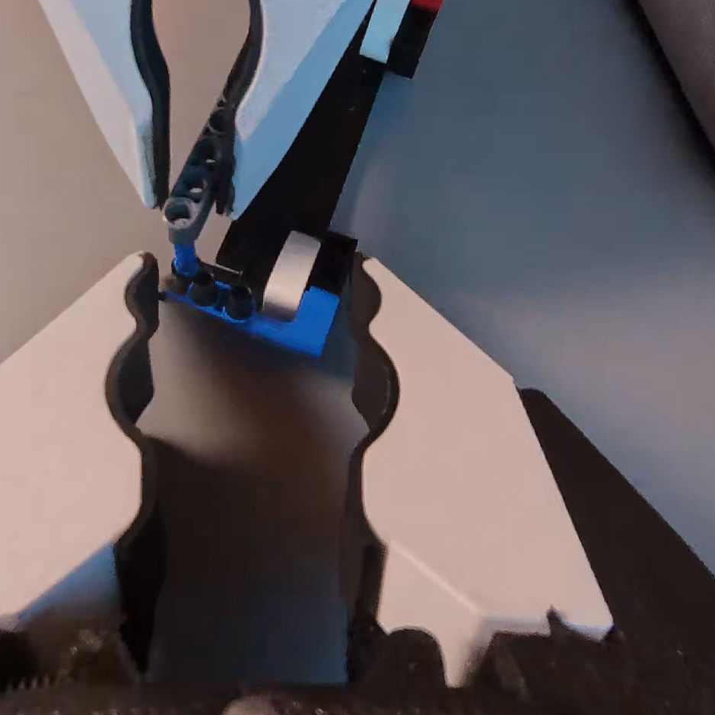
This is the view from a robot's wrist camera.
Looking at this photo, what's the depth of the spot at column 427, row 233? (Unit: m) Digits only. 0.170
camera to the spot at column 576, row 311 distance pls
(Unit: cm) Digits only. 17.4
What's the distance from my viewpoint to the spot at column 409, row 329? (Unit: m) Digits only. 0.110
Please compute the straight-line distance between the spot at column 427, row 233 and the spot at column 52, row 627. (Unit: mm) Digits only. 135
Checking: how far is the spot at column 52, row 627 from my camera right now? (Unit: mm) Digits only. 61
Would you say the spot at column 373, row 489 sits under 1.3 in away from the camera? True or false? False.
